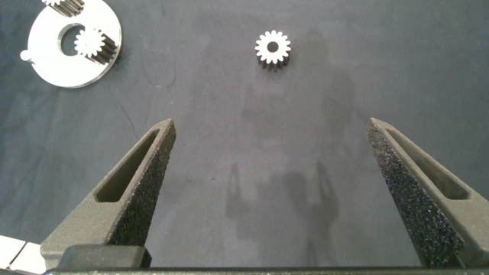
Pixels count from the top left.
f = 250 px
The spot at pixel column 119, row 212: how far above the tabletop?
9.2 inches
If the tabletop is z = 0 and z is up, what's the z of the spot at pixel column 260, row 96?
0.0 inches
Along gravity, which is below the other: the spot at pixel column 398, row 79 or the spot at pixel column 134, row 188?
The spot at pixel column 398, row 79
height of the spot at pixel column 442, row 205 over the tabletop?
8.8 inches
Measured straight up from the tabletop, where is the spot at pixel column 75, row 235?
9.5 inches
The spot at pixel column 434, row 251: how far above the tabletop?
8.5 inches
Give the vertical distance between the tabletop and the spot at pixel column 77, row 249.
9.7 inches
